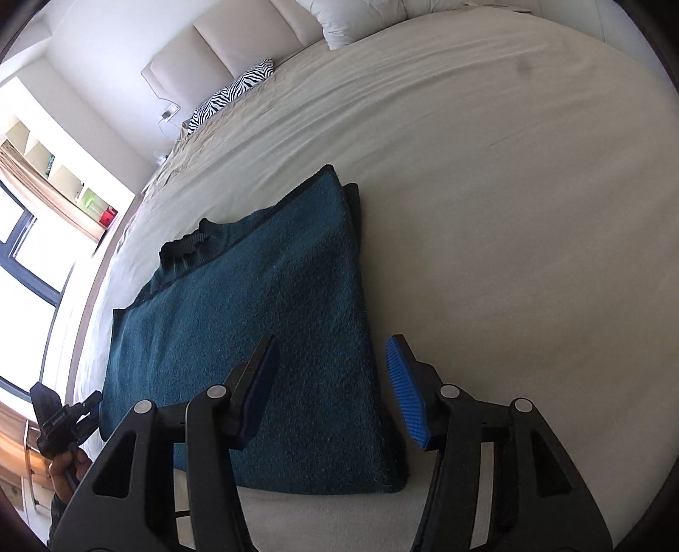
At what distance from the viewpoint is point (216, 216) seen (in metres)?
0.327

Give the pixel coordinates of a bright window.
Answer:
(26,255)

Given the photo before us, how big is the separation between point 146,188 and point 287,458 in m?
1.989

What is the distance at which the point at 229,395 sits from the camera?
76 millimetres

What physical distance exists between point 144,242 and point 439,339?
0.616 metres

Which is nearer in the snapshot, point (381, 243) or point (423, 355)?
point (423, 355)

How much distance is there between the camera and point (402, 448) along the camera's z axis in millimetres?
109

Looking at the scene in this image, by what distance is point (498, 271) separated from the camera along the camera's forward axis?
0.125m

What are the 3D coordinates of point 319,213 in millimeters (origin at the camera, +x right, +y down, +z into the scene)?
(-11, -45, 198)

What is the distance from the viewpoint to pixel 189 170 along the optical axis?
1.996 ft

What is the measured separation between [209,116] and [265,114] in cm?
87.2

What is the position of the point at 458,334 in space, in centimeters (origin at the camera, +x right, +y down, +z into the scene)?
(6.5, 3.2, 12.2)

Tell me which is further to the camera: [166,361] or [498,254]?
[166,361]

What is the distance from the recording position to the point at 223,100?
104.5 cm

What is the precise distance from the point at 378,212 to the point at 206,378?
7.27 inches

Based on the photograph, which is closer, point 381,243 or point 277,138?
point 381,243

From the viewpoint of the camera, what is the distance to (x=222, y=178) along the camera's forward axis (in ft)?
1.317

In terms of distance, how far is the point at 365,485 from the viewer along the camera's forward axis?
0.325 feet
